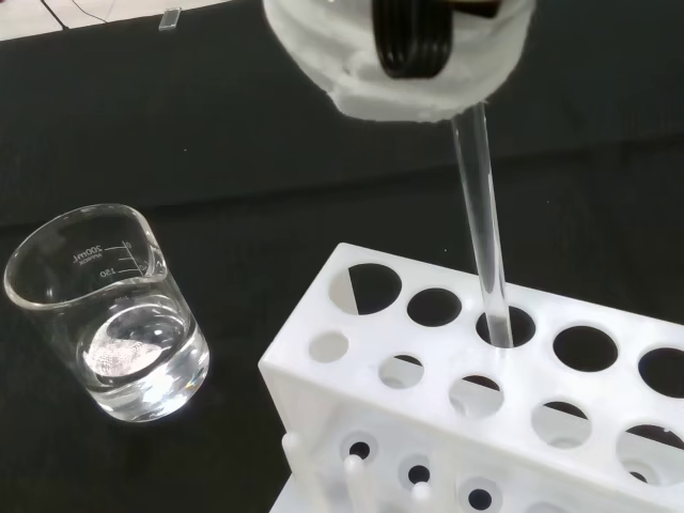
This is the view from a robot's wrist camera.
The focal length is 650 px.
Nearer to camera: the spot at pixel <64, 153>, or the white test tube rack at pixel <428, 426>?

white test tube rack at pixel <428, 426>

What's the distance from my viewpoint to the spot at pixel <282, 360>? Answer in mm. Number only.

251

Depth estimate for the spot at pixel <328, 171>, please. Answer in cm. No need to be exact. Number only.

48

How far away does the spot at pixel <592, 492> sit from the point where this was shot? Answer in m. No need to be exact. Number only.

0.21

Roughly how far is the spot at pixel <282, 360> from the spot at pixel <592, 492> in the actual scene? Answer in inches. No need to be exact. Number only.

5

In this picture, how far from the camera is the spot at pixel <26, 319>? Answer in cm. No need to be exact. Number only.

42

